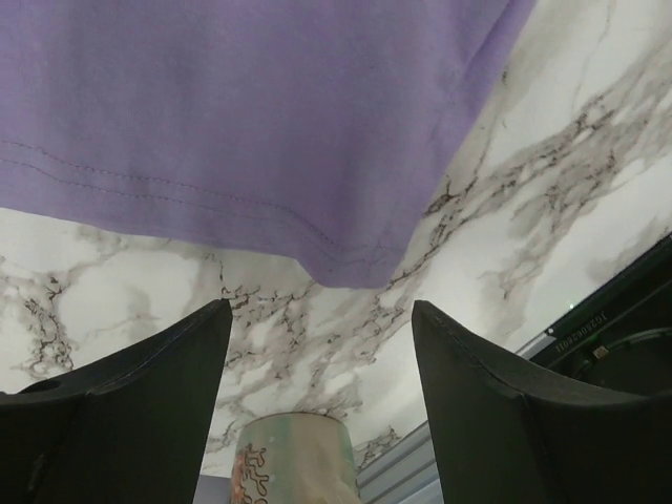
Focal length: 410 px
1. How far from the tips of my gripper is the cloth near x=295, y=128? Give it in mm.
approx. 63 millimeters
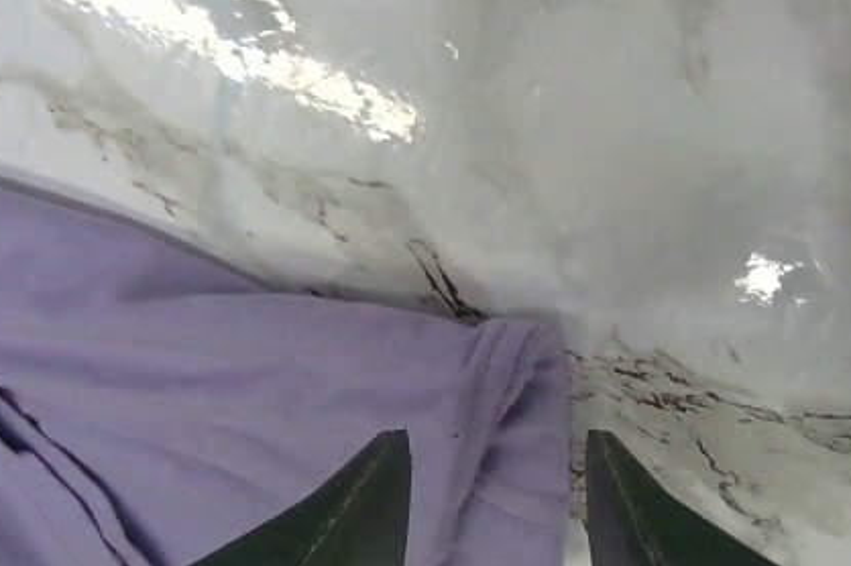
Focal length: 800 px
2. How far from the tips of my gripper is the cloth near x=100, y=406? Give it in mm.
approx. 123 millimeters
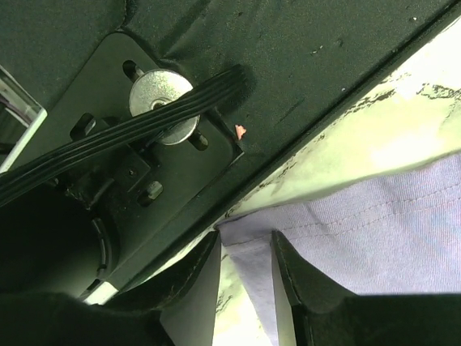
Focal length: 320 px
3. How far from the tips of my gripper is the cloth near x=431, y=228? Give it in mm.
approx. 83 millimeters
